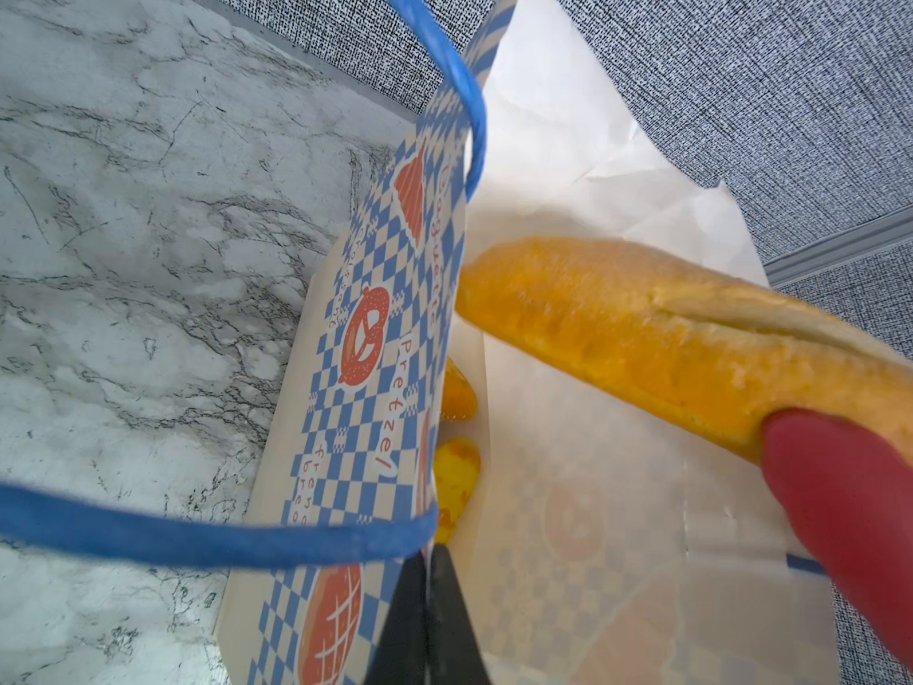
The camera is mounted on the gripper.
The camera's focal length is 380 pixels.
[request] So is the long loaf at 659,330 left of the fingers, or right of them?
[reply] right
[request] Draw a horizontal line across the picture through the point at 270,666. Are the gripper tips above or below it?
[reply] above
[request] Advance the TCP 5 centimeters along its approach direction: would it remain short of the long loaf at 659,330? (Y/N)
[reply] Y
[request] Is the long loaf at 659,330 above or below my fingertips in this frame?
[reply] above
